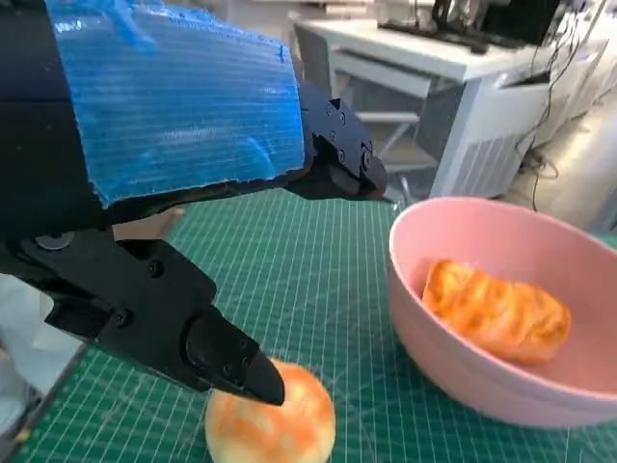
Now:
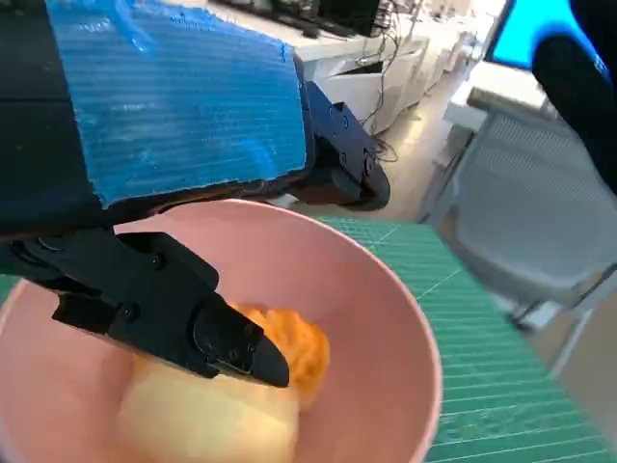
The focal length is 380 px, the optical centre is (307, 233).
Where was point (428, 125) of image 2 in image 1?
[598, 137]
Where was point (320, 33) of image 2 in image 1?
[489, 48]
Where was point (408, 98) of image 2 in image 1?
[574, 108]
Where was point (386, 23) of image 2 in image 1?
[561, 30]
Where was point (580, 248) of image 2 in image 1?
out of view
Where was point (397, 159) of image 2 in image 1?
[558, 175]
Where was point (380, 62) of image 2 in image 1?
[548, 72]
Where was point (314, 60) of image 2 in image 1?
[477, 74]
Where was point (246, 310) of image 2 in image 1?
[507, 280]
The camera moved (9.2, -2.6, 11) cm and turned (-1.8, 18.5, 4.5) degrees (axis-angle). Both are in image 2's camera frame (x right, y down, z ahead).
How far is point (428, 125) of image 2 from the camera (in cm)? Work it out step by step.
In image 1: (598, 137)
Lens distortion: small
Corrected for the turn = (598, 137) rotated by (1.8, -18.5, -4.5) degrees = (432, 126)
Parallax in x = 432 − 428 = 4 px, too small to triangulate
Depth ≈ 323.0 cm
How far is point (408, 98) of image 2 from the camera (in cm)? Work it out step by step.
In image 1: (574, 108)
Lens distortion: small
Corrected for the turn = (574, 108) rotated by (1.8, -18.5, -4.5) degrees = (413, 100)
Parallax in x = 413 − 408 = 5 px, too small to triangulate
Depth ≈ 306.3 cm
